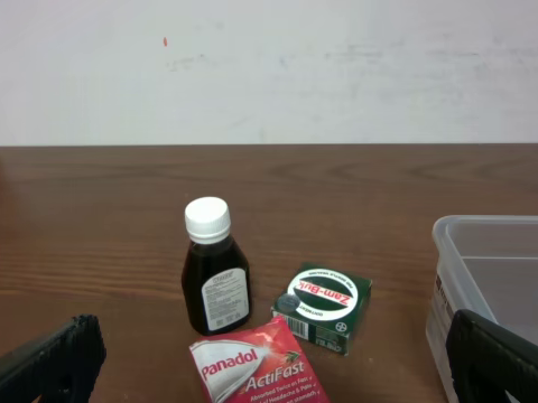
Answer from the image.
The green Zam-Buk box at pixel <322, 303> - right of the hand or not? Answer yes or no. yes
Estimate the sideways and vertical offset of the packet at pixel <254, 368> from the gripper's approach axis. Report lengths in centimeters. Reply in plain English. In the gripper's own frame, pointing the fingers straight at the packet at pixel <254, 368> calls for a shift of 0.7 cm to the left and 12.1 cm down.
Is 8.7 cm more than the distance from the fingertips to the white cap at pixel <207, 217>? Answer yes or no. no
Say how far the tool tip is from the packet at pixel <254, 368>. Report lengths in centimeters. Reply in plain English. Distance from the claw tips to the packet at pixel <254, 368> is estimated at 14.9 cm.
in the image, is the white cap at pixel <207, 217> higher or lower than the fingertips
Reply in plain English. The white cap at pixel <207, 217> is higher in the image.
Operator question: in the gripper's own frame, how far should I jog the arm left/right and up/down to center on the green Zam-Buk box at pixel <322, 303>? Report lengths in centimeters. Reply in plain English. In the gripper frame, pointing the fingers straight at the green Zam-Buk box at pixel <322, 303> calls for a shift of 4.3 cm to the right and 12.2 cm down.
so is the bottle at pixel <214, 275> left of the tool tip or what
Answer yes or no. yes
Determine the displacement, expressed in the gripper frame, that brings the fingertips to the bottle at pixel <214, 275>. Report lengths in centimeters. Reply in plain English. Using the gripper's own axes, the move from the fingertips to the bottle at pixel <214, 275> is 3.7 cm to the left, 8.8 cm down and 13.8 cm forward.
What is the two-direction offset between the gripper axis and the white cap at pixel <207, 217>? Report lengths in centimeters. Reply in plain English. In the gripper frame, pointing the fingers straight at the white cap at pixel <207, 217> calls for a shift of 3.9 cm to the left and 4.4 cm down.
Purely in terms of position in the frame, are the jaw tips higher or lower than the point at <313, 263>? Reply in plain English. The jaw tips are lower in the frame.
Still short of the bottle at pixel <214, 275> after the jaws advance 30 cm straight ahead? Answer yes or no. no
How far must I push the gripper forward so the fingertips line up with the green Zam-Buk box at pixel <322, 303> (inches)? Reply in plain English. The along-axis distance from the fingertips to the green Zam-Buk box at pixel <322, 303> works out to 5.8 in.
